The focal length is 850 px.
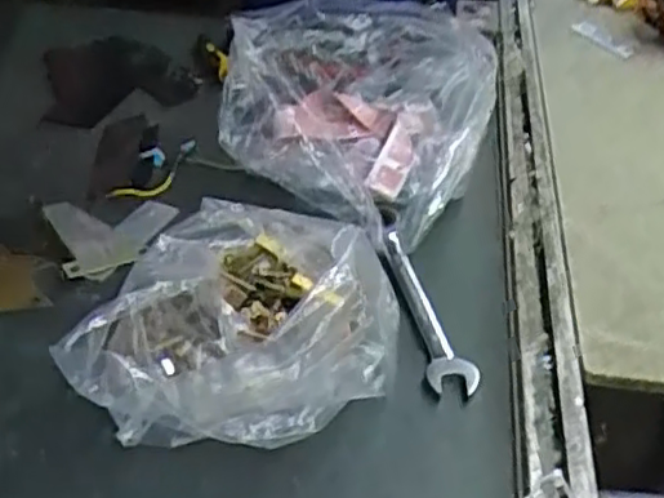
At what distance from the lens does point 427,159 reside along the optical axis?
660mm

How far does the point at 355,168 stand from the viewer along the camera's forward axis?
2.144ft

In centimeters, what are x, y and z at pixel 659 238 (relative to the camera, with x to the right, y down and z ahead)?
(26.4, -0.9, 67.2)

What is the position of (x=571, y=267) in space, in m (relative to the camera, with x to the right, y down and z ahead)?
(0.182, 0.014, 0.637)

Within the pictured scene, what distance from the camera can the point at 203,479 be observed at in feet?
1.567

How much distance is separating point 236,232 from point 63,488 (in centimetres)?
19.9

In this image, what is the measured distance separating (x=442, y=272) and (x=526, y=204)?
12.6 centimetres

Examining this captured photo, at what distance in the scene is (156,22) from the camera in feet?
3.433

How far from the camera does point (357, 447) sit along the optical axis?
0.500m

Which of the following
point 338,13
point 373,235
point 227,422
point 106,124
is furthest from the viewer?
point 106,124

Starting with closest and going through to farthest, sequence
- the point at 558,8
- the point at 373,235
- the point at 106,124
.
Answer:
the point at 373,235
the point at 106,124
the point at 558,8

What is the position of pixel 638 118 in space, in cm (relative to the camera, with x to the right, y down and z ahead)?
(30.6, -13.0, 83.1)

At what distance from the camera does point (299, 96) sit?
2.215ft

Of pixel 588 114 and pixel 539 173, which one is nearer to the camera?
pixel 539 173

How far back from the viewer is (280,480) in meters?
0.485

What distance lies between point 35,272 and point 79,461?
0.183 meters

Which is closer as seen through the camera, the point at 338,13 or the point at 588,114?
the point at 338,13

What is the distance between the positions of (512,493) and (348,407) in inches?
4.24

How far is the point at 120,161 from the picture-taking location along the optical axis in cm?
73.6

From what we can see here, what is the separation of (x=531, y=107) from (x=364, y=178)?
0.270 metres

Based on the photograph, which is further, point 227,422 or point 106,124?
point 106,124

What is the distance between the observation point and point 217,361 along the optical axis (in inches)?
19.82

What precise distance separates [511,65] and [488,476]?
1.804 feet
